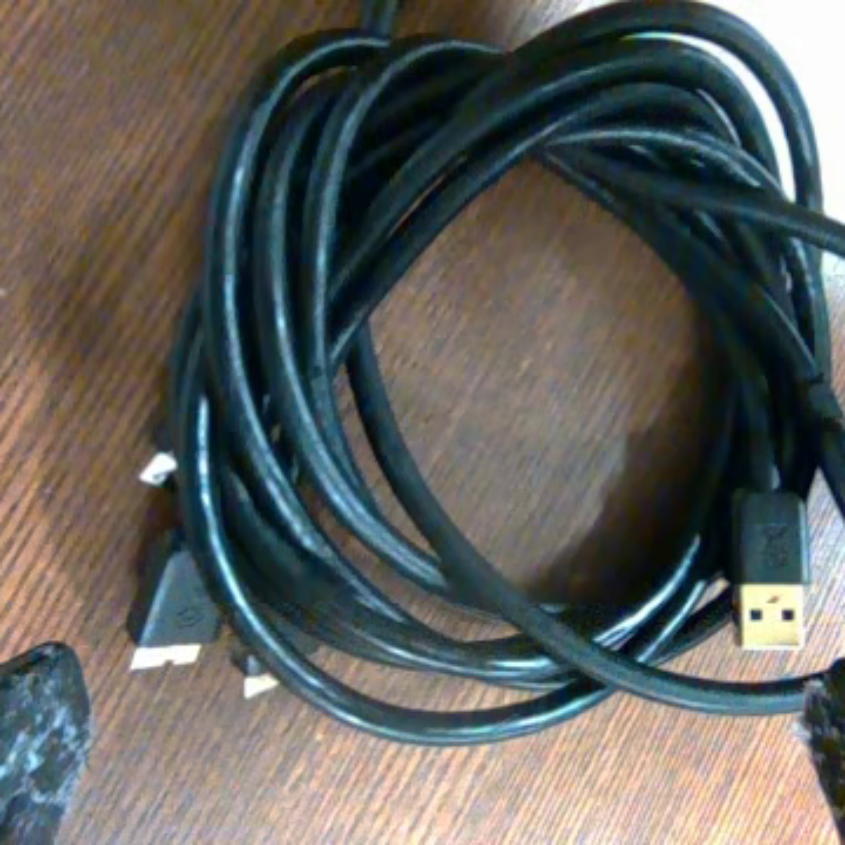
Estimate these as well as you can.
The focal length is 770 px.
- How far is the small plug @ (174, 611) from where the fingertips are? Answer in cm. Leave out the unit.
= 6.2
